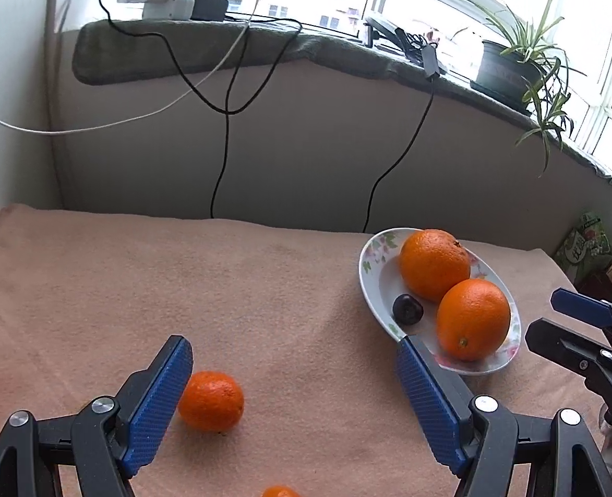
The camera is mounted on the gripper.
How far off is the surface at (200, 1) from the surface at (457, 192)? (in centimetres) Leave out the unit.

51.7

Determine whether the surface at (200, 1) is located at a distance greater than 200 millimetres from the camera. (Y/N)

Y

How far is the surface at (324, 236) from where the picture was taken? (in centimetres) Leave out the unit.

34.6

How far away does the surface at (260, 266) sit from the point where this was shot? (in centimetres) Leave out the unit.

28.7

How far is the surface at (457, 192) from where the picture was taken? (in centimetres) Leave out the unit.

52.9

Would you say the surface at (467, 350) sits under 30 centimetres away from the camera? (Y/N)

Y

